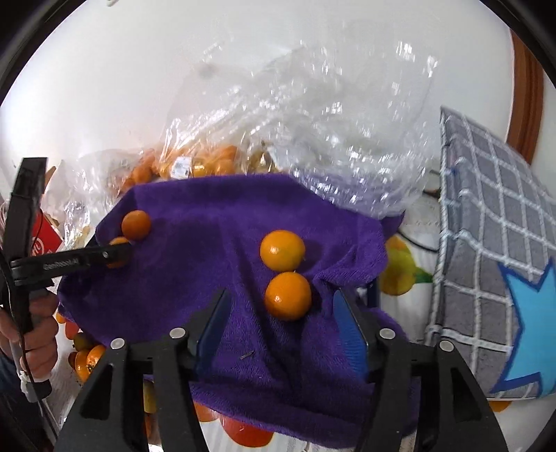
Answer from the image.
From the camera, how far is the point at 395,220?

Approximately 176 mm.

Looking at this photo, is the point at 293,106 farther from the camera than the point at 320,333? Reply YES or NO.

YES

Depth comparison between the point at 444,183 and the point at 455,330: which is farther?

The point at 444,183 is further away.

Along the viewing direction, how far away is the point at 230,196?

I'd say 238 mm.

If I'm looking through this camera, how far away is the point at 310,190?

Roughly 198 mm.

